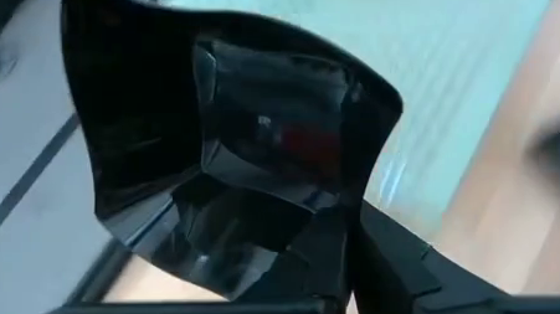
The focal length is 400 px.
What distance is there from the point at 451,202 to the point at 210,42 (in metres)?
0.132

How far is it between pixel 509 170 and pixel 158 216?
0.967 feet

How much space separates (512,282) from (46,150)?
5.612 feet

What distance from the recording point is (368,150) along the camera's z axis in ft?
0.325

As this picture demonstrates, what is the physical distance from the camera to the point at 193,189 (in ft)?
0.458

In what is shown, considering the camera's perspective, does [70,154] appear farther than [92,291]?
Yes

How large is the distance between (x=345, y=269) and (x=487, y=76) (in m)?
0.167

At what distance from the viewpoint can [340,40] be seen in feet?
0.776

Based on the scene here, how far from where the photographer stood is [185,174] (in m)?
0.140

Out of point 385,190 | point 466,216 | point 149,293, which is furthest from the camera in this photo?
point 149,293

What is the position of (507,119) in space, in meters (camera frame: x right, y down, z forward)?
(0.199, -0.032, 0.338)

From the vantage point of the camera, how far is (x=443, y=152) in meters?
0.192

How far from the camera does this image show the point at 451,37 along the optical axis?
21.6cm

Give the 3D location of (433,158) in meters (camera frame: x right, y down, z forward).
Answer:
(0.075, 0.001, 0.192)

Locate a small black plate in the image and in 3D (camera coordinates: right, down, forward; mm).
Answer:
[229, 157], at (-17, 0, 135)

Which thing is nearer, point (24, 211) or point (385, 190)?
point (385, 190)

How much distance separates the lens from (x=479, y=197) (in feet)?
1.052

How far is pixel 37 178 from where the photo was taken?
157.4 cm
